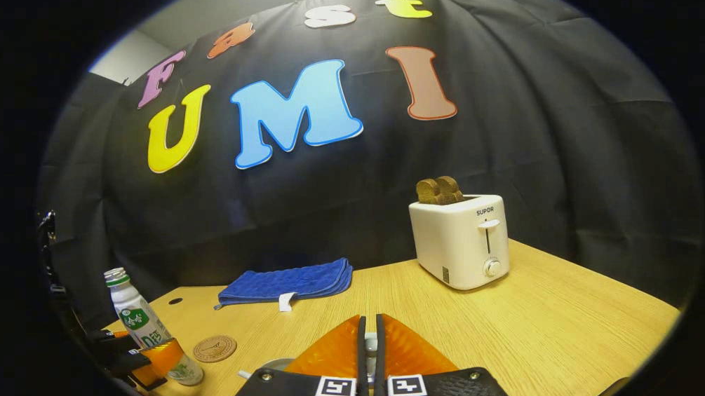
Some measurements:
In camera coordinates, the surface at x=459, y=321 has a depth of 21 centimetres.
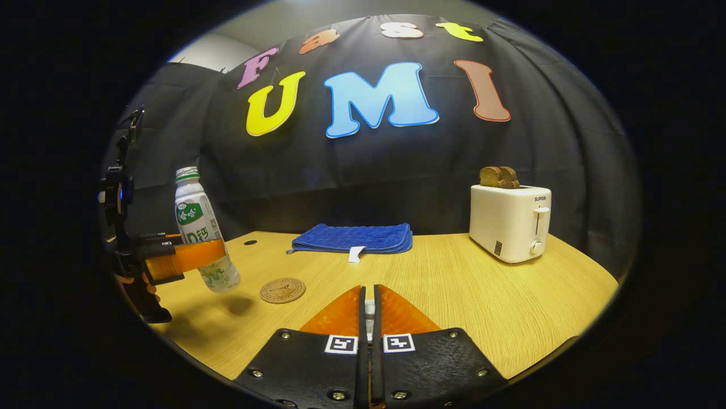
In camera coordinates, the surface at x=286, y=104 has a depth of 53 centimetres.
